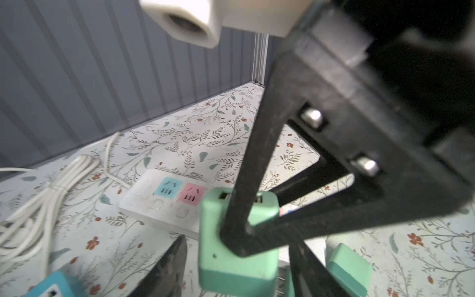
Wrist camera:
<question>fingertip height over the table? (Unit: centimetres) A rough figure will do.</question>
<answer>about 16 cm</answer>
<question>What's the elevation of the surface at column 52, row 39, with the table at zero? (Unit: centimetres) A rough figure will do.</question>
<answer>about 19 cm</answer>
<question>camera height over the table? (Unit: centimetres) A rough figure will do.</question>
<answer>about 26 cm</answer>
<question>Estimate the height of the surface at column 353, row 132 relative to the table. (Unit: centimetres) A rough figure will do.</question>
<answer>about 23 cm</answer>
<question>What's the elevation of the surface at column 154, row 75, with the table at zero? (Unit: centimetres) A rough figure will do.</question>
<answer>about 9 cm</answer>
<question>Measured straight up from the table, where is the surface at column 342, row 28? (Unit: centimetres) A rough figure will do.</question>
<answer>about 25 cm</answer>
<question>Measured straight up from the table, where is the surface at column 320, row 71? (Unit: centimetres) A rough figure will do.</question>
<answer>about 24 cm</answer>
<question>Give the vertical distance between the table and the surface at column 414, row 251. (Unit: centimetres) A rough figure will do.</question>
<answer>about 0 cm</answer>
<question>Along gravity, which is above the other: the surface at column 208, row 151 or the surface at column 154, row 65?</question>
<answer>the surface at column 154, row 65</answer>
